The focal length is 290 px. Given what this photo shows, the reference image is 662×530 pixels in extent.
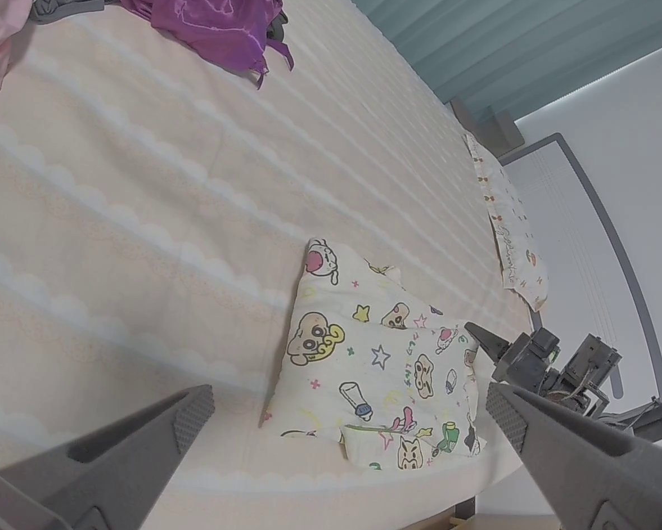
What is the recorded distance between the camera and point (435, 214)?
1.963 ft

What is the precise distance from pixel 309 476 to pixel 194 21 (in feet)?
1.535

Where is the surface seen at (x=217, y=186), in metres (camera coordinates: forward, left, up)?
(0.258, 0.107, 0.072)

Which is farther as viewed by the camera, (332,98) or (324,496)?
(332,98)

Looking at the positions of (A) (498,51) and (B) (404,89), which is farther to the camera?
(A) (498,51)

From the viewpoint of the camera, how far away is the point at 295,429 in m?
0.208

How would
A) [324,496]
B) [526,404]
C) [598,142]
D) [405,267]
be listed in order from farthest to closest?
[598,142], [405,267], [324,496], [526,404]

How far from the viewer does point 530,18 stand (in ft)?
3.157

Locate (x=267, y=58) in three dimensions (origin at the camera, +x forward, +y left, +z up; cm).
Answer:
(37.1, 9.9, 30.5)

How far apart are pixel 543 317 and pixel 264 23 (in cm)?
132.4

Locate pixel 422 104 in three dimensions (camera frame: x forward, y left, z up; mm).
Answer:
(912, -321, 567)

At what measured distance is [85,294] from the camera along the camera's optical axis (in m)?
0.159

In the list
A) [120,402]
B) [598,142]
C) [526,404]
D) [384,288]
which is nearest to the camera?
[526,404]

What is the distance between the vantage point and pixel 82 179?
173mm

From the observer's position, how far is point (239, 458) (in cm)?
19.1

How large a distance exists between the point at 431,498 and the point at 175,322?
380mm

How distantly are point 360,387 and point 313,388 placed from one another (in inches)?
1.85

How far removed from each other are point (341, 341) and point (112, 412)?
177 millimetres

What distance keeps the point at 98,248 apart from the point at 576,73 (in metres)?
2.144

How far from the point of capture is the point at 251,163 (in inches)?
11.53

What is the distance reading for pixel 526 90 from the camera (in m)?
1.316

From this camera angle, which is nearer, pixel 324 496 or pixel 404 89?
pixel 324 496

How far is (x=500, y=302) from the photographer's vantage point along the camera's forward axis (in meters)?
0.745
